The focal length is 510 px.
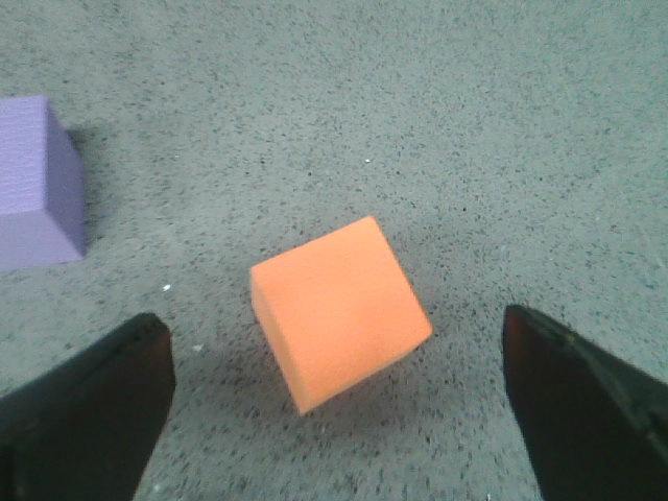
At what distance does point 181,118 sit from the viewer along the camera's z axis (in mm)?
306

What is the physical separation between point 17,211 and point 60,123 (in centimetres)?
5.9

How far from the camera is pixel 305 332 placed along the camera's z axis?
0.202 metres

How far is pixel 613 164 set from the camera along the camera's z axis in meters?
0.333

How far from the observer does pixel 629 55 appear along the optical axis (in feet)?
1.237

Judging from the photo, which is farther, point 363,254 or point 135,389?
point 363,254

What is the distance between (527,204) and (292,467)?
0.199 metres

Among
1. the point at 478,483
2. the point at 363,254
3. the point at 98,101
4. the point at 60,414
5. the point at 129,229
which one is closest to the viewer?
the point at 60,414

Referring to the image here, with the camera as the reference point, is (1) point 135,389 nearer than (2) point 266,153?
Yes

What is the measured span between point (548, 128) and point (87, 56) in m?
0.295

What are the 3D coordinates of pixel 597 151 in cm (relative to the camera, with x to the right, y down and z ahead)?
(17.1, -4.9, 33.5)

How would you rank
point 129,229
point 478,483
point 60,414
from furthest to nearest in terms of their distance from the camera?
1. point 129,229
2. point 478,483
3. point 60,414

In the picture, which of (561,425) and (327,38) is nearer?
(561,425)

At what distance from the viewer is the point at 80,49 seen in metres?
0.316

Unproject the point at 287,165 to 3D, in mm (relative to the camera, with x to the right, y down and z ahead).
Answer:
(-28, -37, 302)

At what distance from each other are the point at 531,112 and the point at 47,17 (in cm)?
31.7

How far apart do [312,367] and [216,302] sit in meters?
0.086

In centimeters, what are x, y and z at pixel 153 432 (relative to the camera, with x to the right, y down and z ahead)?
(-3.4, 3.8, 9.7)

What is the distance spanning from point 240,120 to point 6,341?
6.60 inches

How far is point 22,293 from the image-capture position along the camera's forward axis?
252 mm

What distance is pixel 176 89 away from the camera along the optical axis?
0.314 m

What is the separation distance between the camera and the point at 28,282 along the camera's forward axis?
0.834ft

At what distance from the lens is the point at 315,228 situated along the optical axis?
0.943 feet
